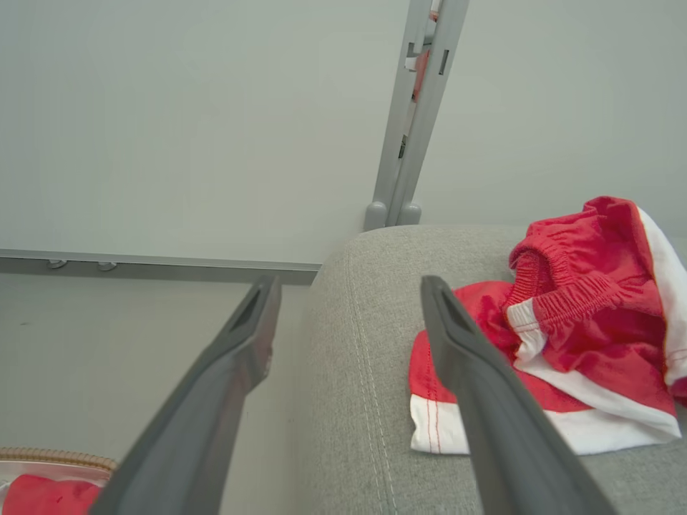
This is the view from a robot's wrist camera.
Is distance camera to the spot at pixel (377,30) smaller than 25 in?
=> Yes
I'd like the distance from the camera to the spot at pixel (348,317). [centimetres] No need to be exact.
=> 30 cm
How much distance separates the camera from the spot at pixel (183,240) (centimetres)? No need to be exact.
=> 67 cm
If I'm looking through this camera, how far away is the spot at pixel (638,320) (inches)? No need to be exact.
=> 8 in
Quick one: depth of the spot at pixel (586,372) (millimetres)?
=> 212 mm
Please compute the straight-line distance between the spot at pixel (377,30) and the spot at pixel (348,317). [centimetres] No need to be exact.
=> 42 cm
